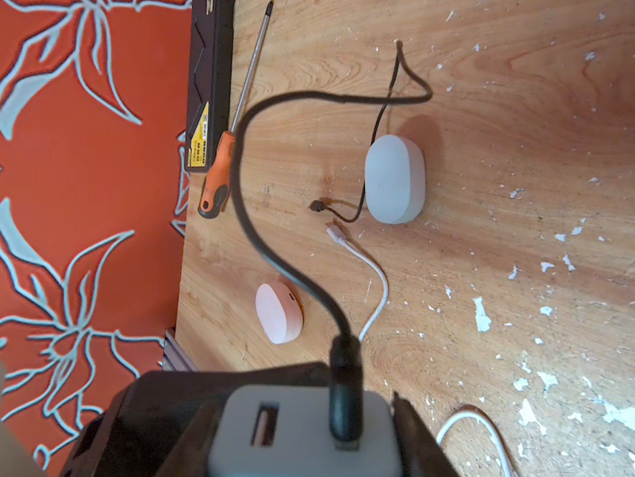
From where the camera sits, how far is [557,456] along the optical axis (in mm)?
215

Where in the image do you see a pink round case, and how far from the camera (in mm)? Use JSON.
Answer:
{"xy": [277, 310], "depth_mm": 371}

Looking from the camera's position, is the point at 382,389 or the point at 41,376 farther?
the point at 41,376

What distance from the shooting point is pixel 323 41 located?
349mm

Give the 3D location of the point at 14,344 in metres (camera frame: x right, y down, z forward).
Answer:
(-0.429, 0.138, 0.533)

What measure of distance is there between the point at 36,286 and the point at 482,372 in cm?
58.2

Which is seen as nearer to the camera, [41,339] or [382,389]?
[382,389]

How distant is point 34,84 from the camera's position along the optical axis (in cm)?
47.7

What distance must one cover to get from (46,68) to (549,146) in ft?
1.92

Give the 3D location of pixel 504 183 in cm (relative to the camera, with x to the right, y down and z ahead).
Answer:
(11.4, -3.2, 23.0)

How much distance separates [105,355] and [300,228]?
446 mm

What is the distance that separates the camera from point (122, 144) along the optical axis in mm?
562

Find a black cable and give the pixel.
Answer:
[237,188]

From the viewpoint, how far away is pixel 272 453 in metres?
0.08

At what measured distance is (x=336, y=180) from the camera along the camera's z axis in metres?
0.34

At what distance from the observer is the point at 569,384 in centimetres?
20.9

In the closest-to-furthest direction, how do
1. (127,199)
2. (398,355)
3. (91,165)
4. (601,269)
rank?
(601,269) → (398,355) → (91,165) → (127,199)

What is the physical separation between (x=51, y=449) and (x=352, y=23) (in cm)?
71.0

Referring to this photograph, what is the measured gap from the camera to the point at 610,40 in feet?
0.62

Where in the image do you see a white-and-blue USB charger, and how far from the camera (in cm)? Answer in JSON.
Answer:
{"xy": [301, 456], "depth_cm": 7.8}
